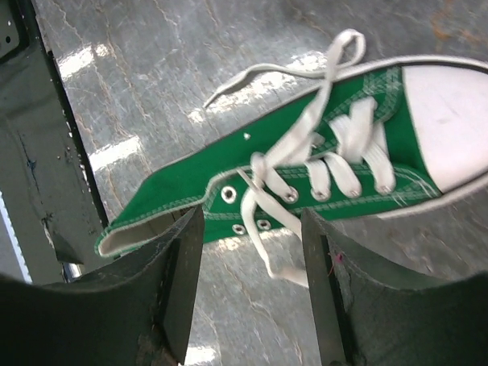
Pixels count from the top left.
(1) Where would the green canvas sneaker at (396, 136) land, top or bottom, once the image is given a quarter-turn clockwise?
[A] top
[B] bottom
Solution: [B] bottom
(2) If the green canvas sneaker at (396, 136) were pushed sideways toward the image's nearest edge, would it go right or left?
[A] right
[B] left
Solution: [A] right
(3) Would packing the white toe cap at (462, 108) away shrink the tally of items left of the gripper in the camera's view?
[A] no
[B] yes
Solution: [A] no
